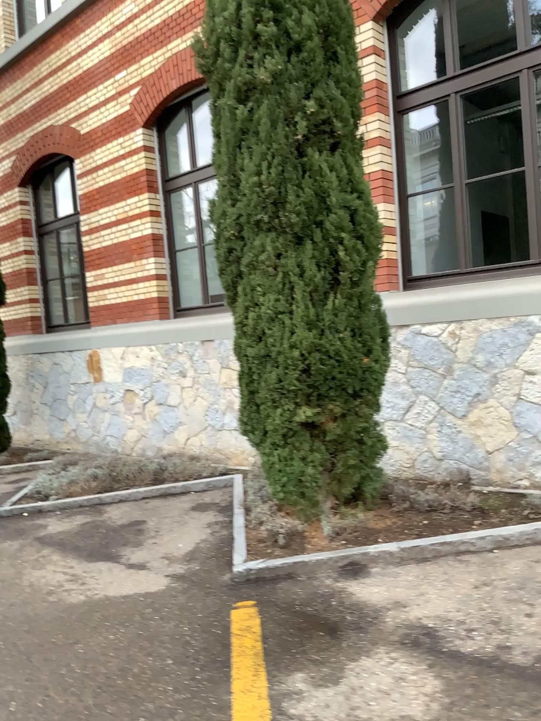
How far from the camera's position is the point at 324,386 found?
12.5 ft

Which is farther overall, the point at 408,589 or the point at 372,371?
the point at 372,371

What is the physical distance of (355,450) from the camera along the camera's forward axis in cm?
402

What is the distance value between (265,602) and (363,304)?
6.22 feet

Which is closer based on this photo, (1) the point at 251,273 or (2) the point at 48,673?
(2) the point at 48,673

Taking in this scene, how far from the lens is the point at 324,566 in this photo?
3617mm

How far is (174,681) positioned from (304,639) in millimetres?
623

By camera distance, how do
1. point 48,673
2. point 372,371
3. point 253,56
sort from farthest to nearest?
point 372,371, point 253,56, point 48,673

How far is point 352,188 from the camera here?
3.80 m

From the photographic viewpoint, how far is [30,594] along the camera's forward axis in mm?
3699

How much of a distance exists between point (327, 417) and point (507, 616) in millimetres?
1549

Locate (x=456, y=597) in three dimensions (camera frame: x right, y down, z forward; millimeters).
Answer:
(956, 1249, 3062)

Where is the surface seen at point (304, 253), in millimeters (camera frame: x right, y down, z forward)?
(216, -612, 3703)

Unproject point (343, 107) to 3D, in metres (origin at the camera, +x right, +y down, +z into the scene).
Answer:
(0.47, -1.54, 3.75)

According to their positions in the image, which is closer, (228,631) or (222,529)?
(228,631)

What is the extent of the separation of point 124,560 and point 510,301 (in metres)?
3.35

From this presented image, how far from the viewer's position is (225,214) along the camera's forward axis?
12.8 feet

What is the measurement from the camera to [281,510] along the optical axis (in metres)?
4.09

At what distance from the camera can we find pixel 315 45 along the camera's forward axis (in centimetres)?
367

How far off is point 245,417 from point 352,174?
175 centimetres

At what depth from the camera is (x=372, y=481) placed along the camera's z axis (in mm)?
4145

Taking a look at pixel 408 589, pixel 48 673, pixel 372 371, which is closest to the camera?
pixel 48 673

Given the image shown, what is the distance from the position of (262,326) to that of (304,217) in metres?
0.73
